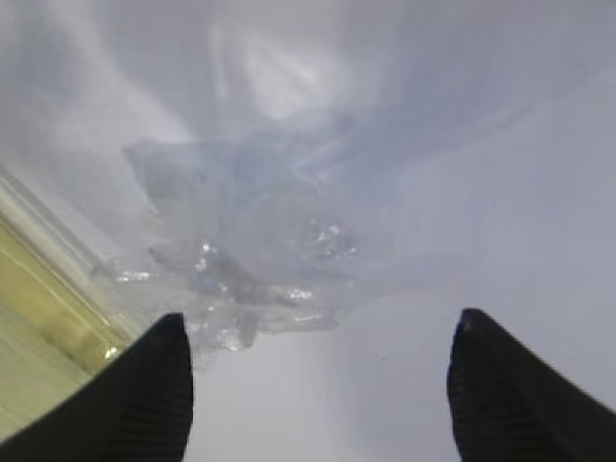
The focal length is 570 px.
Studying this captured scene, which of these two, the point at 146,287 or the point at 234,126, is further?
the point at 146,287

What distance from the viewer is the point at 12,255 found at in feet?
0.601

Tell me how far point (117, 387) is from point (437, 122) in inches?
4.28

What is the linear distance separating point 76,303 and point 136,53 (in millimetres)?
89

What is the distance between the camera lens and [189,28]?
0.146m

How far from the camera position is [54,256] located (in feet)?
0.606

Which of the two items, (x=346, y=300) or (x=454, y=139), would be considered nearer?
(x=454, y=139)

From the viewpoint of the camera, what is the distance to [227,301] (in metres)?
0.194

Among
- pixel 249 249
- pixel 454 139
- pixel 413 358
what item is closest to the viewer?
pixel 454 139

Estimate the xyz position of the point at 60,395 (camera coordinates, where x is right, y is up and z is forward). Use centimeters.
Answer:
(-9.2, -6.1, 22.1)

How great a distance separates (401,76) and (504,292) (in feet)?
0.271

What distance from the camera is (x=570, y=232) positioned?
175 millimetres

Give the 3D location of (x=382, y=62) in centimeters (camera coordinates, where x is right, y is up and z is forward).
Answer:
(2.0, 4.4, 14.9)

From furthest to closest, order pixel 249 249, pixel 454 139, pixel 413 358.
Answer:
pixel 413 358
pixel 249 249
pixel 454 139

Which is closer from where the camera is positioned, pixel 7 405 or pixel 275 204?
pixel 275 204

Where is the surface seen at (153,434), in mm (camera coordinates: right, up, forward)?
(-25, -33, 96)

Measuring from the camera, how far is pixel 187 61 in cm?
15.1

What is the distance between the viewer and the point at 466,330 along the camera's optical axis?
10.7cm

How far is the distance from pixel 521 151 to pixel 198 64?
0.093m

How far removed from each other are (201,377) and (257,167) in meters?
0.089

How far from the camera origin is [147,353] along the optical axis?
9.8cm

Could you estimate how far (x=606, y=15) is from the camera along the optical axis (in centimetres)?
14.1

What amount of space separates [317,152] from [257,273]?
0.047m
